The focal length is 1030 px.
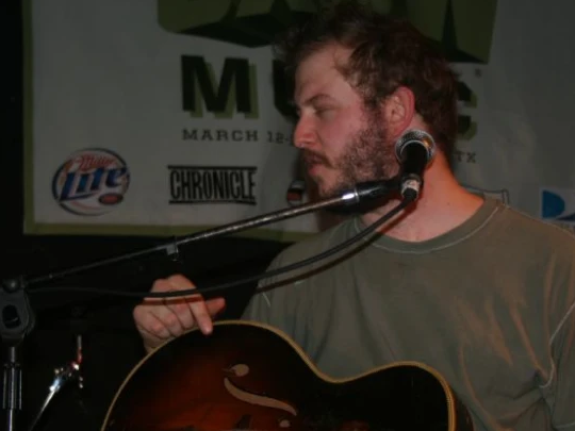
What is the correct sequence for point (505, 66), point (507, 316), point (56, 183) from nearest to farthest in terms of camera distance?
1. point (507, 316)
2. point (56, 183)
3. point (505, 66)

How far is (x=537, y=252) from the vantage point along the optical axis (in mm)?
2562

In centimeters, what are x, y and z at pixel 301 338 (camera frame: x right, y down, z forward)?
(4, 34, 281)

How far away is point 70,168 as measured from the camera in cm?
355

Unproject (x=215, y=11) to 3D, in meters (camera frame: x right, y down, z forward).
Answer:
(-0.26, -0.74, 3.77)

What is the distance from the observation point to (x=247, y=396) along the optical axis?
7.98 ft

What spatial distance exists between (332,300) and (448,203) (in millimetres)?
405

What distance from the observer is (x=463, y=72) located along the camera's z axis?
415 centimetres

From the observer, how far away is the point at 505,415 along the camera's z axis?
2442 millimetres

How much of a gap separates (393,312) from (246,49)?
1.54m

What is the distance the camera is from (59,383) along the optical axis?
2525 mm

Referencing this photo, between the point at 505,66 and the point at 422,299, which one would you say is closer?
the point at 422,299

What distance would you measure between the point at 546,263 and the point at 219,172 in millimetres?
1507

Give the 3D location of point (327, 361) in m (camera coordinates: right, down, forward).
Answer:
(0.10, 0.38, 2.66)

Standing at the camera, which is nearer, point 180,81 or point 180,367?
point 180,367

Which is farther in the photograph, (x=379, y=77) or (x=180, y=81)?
(x=180, y=81)

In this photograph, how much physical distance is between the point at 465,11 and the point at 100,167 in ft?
5.31

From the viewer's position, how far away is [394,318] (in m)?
2.62

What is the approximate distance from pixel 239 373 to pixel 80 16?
1665 mm

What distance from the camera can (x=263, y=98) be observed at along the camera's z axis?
3.82m

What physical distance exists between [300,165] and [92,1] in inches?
36.9

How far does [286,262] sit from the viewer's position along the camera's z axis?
2.93 m

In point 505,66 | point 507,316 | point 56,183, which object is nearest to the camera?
point 507,316
